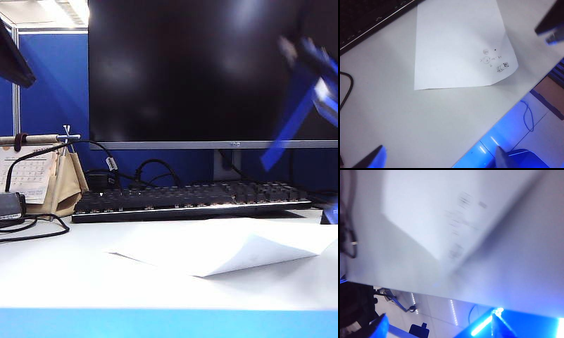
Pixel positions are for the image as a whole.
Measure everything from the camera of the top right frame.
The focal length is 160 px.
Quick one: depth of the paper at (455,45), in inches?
Roughly 13.6 inches.

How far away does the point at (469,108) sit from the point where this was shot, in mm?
279 millimeters or so.

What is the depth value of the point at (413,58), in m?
It's roughly 0.327 meters from the lens.

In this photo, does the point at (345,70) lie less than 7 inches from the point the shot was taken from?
No.

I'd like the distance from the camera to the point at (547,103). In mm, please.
1142 millimeters, roughly.

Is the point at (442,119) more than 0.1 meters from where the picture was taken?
Yes.

